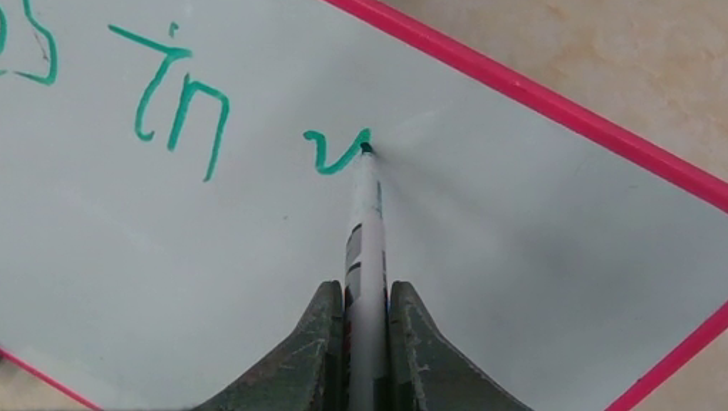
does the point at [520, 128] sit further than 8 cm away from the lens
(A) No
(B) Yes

B

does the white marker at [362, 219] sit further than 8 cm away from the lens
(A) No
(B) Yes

B

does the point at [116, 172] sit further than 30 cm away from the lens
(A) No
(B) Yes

A

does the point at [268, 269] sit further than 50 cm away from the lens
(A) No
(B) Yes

A

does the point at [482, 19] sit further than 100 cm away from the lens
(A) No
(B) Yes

A

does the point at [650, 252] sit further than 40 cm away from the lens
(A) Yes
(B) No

B

